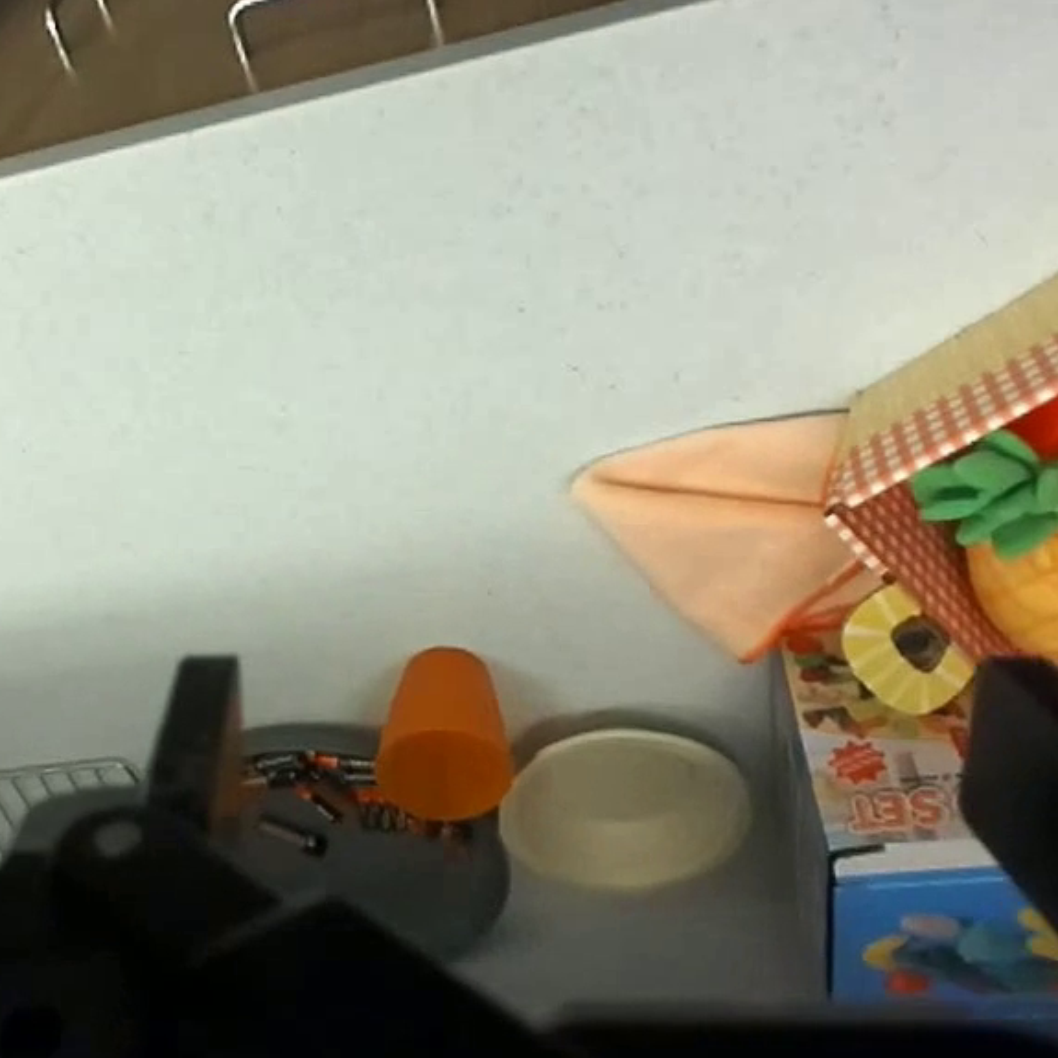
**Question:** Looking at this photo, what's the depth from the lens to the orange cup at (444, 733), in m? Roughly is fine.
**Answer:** 0.75 metres

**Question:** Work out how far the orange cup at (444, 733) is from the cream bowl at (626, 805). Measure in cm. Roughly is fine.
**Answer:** 19 centimetres

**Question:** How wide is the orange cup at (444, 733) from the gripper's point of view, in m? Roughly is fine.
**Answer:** 0.07 metres

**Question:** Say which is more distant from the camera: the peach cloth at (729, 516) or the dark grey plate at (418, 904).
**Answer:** The dark grey plate

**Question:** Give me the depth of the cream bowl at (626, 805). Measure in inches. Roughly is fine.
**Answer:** 34 inches

